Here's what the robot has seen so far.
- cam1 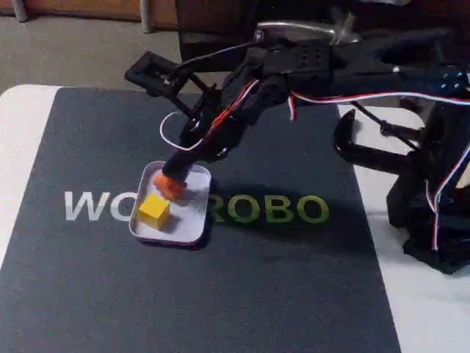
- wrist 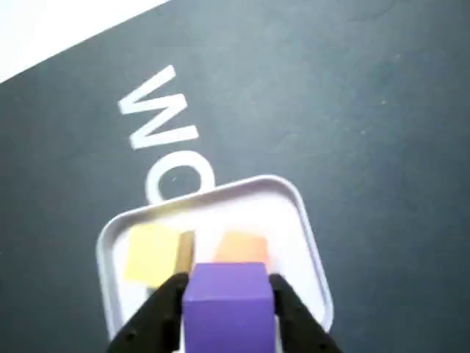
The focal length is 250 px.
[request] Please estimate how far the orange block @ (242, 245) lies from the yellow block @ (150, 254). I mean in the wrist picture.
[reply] 4.7 cm
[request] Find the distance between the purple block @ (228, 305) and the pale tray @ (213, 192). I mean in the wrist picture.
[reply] 7.0 cm
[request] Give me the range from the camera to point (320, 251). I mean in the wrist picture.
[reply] 14.2 cm
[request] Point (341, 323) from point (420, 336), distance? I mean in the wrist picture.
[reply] 4.1 cm
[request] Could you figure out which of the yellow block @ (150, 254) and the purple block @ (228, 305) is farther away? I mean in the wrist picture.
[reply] The yellow block
